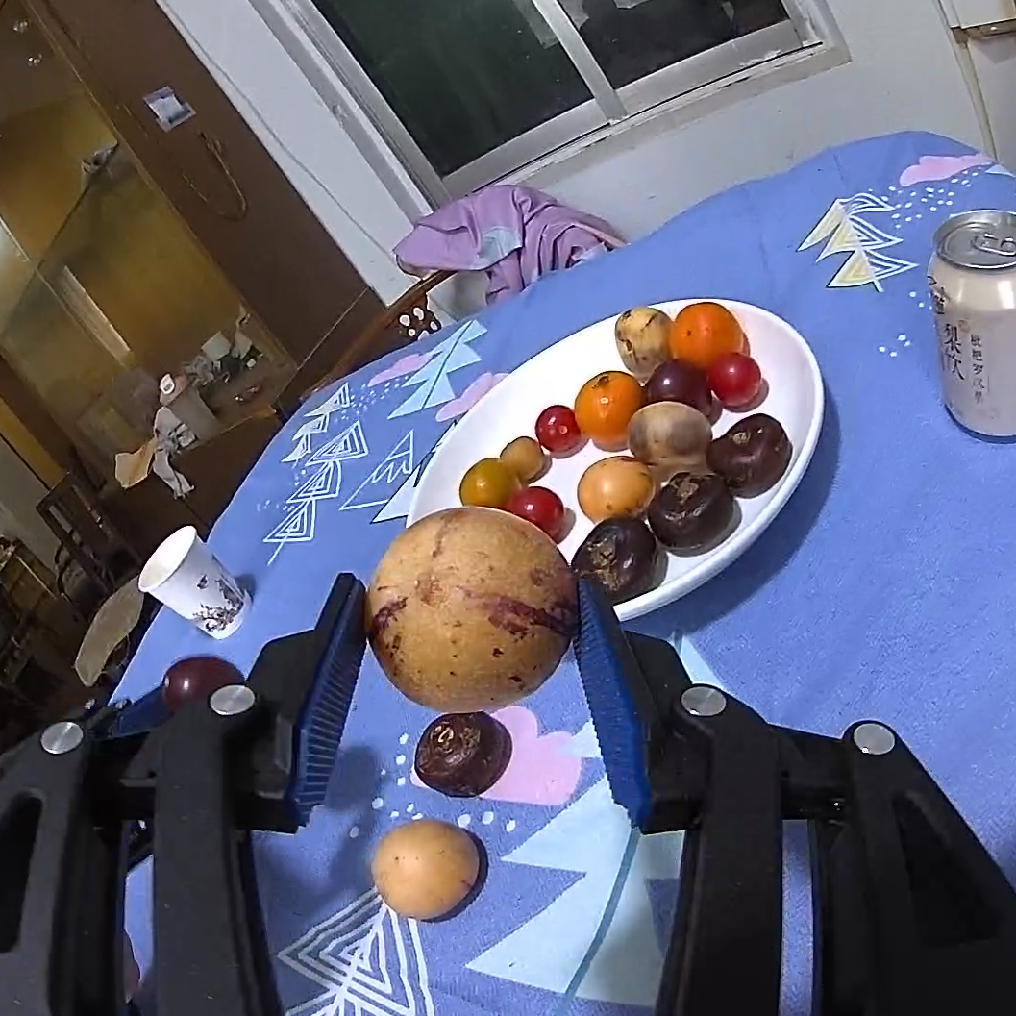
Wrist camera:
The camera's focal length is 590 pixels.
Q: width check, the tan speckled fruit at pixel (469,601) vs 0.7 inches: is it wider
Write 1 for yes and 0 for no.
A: 1
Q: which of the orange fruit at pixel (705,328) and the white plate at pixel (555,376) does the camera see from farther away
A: The white plate
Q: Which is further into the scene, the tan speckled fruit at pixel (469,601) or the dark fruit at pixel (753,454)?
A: The dark fruit
